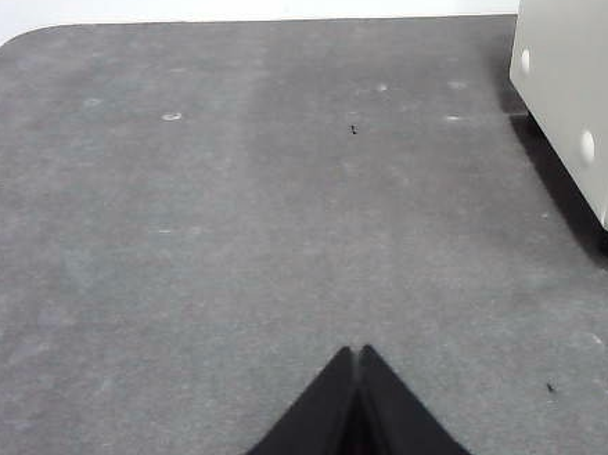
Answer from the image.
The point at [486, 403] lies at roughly 10.1 inches from the camera.
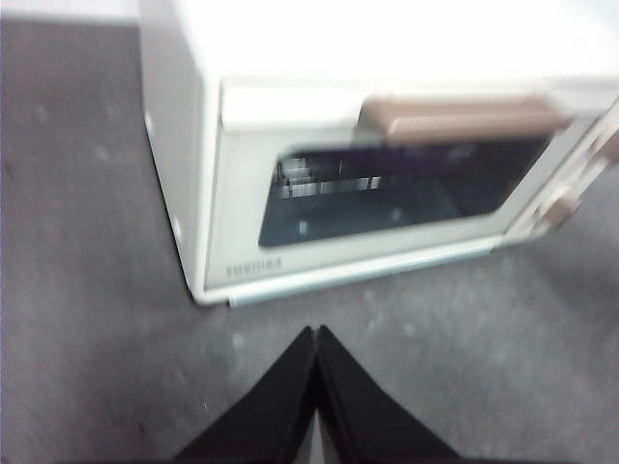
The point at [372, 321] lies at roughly 14.8 inches from the camera.
